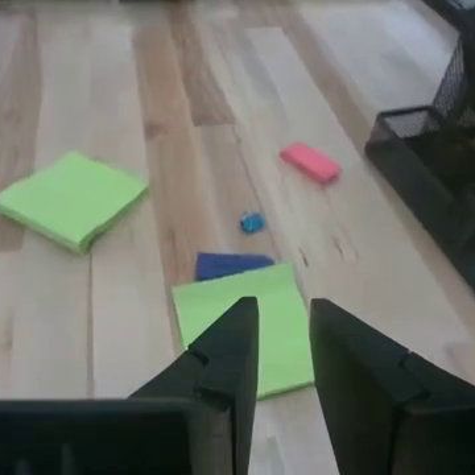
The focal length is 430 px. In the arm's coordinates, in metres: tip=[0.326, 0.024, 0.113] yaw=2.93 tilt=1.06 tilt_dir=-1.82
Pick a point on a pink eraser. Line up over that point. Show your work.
Pink eraser: at (301, 156)
Spot straight below the gripper: (250, 450)
Error right in the image ≈ 0.042 m
Error up in the image ≈ 0.222 m
Image right, in the arm's axes = (cos(yaw), sin(yaw)) = (cos(2.93), sin(2.93)) = (-0.978, 0.210)
Image up, in the arm's axes = (-sin(yaw), cos(yaw)) = (-0.210, -0.978)
Move = error right × image right + error up × image up = 0.042 × (-0.978, 0.210) + 0.222 × (-0.210, -0.978) = (-0.088, -0.208) m
New position = tip + move = (0.326, 0.024) + (-0.088, -0.208) = (0.238, -0.184) m
Distance to move = √((-0.088)² + (-0.208)²) = 0.226 m
Lined up to begin with (within 0.02 m)? 0.226 ≥ 0.02, so no
